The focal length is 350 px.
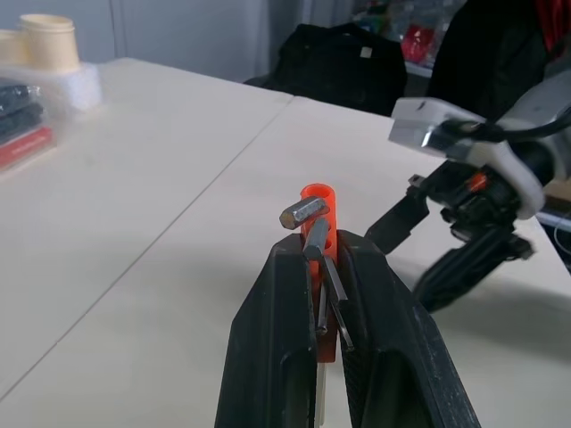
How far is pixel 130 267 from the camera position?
27.5cm

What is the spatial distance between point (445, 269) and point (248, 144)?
35.3 centimetres

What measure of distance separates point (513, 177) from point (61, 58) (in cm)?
48.1

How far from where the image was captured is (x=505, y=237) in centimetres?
19.0

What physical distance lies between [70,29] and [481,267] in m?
0.489

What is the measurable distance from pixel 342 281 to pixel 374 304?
11mm

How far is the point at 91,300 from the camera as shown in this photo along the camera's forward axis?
248mm

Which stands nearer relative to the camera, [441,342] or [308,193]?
[441,342]

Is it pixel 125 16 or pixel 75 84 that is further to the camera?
pixel 125 16

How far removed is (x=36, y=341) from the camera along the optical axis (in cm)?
21.8

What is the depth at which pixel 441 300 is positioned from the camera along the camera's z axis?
19.2cm

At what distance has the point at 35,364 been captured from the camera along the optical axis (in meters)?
0.207

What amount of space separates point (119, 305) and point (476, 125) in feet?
0.843

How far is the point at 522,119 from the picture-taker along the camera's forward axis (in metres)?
0.210

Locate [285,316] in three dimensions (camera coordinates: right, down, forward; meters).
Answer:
(0.000, 0.018, 0.063)

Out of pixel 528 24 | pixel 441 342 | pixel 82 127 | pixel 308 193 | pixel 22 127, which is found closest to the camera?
pixel 441 342

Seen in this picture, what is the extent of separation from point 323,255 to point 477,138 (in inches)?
6.27

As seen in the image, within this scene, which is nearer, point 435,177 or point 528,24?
point 435,177

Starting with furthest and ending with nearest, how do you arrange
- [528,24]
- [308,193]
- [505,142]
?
[528,24], [505,142], [308,193]

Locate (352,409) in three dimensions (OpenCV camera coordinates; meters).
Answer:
(0.014, 0.040, 0.072)

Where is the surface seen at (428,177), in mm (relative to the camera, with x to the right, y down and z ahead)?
(92, -24, 227)

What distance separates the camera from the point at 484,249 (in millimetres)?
190

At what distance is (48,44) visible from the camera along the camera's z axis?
0.402 meters
